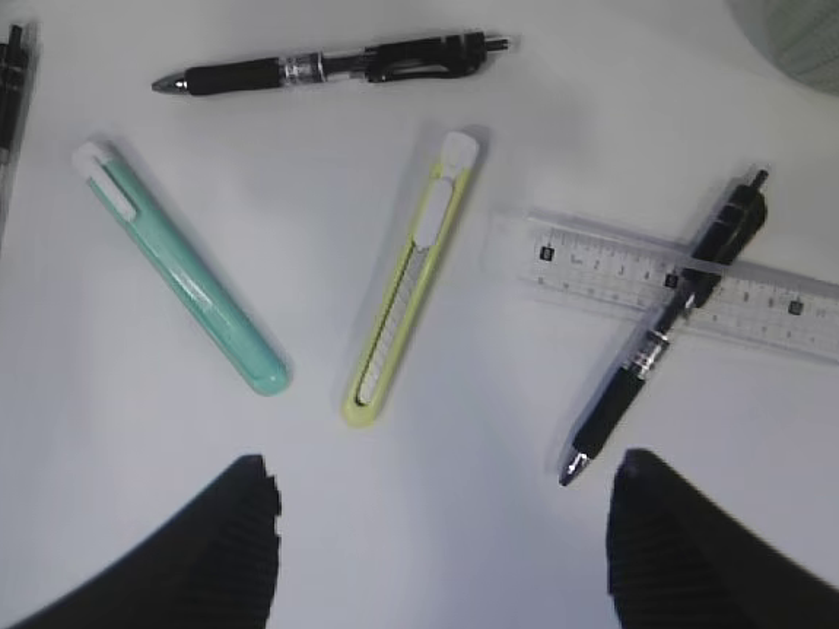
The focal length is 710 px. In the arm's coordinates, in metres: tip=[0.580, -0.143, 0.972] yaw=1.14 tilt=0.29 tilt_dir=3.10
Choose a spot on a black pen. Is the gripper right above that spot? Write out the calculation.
Black pen: pixel (8, 62)
Where the gripper would land: (477, 315)
Error right in the image ≈ -0.198 m
Error up in the image ≈ 0.105 m
Image right, in the arm's axes = (cos(yaw), sin(yaw)) = (cos(1.14), sin(1.14)) = (0.418, 0.909)
Image up, in the arm's axes = (-sin(yaw), cos(yaw)) = (-0.909, 0.418)
Move = error right × image right + error up × image up = -0.198 × (0.418, 0.909) + 0.105 × (-0.909, 0.418) = (-0.178, -0.136) m
New position = tip + move = (0.580, -0.143) + (-0.178, -0.136) = (0.402, -0.279) m
Length of the move = √((-0.178)² + (-0.136)²) = 0.224 m
Lined up (within 0.02 m)? 0.224 ≥ 0.02, so no
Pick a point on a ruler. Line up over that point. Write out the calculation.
Ruler: pixel (594, 266)
Where the gripper would land: (477, 315)
Error right in the image ≈ 0.046 m
Error up in the image ≈ 0.021 m
Image right, in the arm's axes = (cos(yaw), sin(yaw)) = (cos(1.14), sin(1.14)) = (0.418, 0.909)
Image up, in the arm's axes = (-sin(yaw), cos(yaw)) = (-0.909, 0.418)
Move = error right × image right + error up × image up = 0.046 × (0.418, 0.909) + 0.021 × (-0.909, 0.418) = (0.000, 0.051) m
New position = tip + move = (0.580, -0.143) + (0.000, 0.051) = (0.580, -0.092) m
Length of the move = √(0.000² + 0.051²) = 0.051 m
Lined up to begin with (within 0.02 m)? 0.051 ≥ 0.02, so no
